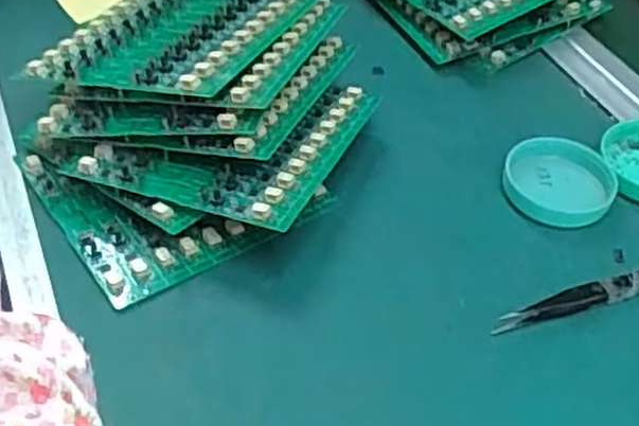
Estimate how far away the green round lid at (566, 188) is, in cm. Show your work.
Edge pixels: (501, 182), (618, 182)
Actual size ≈ 6.9 cm
Size in the image = 618 − 501 = 117 px
Focal length ≈ 780 px
Depth = focal length × actual size ÷ size in the image = 780 × 6.9 ÷ 117 = 46.0 cm
